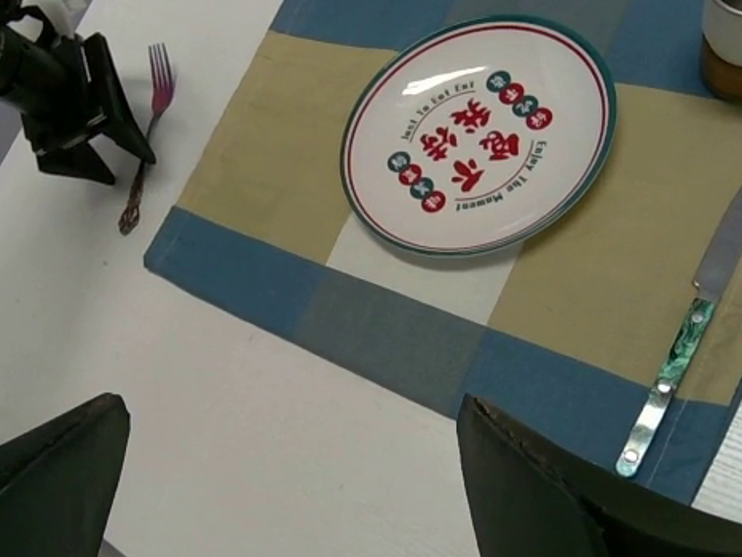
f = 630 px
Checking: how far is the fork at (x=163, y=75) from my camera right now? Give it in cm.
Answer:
65.0 centimeters
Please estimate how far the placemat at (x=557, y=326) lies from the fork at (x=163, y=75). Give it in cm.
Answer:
48.2 centimeters
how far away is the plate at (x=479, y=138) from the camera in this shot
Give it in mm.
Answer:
469 millimeters
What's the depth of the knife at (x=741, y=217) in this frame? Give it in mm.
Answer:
375 millimeters
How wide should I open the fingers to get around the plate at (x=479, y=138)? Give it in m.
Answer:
0.200 meters
